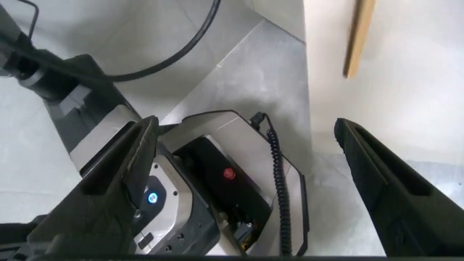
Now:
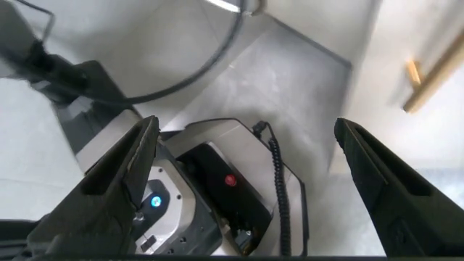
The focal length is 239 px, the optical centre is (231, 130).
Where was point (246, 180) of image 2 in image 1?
[245, 172]
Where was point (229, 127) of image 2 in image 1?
[227, 120]
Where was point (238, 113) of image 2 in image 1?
[235, 104]
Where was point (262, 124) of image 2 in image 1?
[260, 115]
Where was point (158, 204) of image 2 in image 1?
[154, 201]
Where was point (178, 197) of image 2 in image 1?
[175, 193]
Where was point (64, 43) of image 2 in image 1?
[52, 38]
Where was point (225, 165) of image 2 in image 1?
[223, 158]
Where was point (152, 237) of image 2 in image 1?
[149, 234]
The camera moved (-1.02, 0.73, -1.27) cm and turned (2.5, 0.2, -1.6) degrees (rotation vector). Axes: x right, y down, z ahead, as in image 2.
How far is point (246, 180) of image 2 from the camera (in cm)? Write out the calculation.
In image 1: (245, 172)
Lens distortion: small
With the camera's turn undone = (245, 172) rotated by (-2.5, -0.2, 1.6) degrees = (243, 183)
Shift in x = 243 - 246 = -3 px, too small to triangulate
Depth ≈ 65.1 cm
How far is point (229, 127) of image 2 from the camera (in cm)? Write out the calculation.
In image 1: (227, 120)
Lens distortion: small
With the camera's turn undone = (227, 120) rotated by (-2.5, -0.2, 1.6) degrees = (226, 130)
Shift in x = 226 - 229 = -3 px, too small to triangulate
Depth ≈ 70.8 cm
